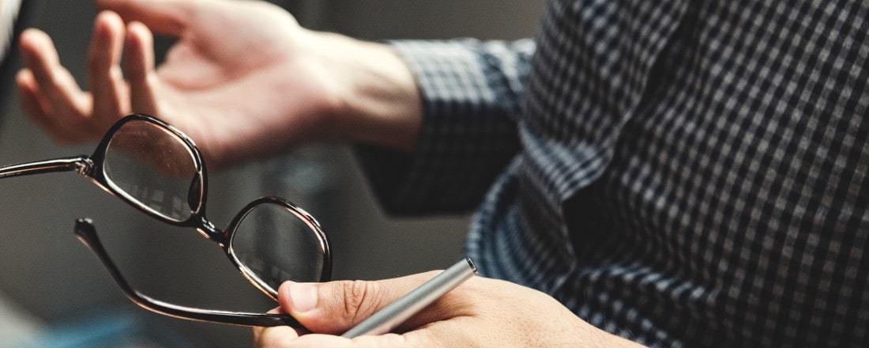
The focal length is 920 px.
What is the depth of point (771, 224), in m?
0.545
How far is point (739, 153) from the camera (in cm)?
56.6
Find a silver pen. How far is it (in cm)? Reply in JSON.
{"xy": [414, 301], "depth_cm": 41.8}
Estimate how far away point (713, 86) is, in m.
0.598
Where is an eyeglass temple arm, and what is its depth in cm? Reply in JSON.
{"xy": [166, 307], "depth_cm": 42.8}
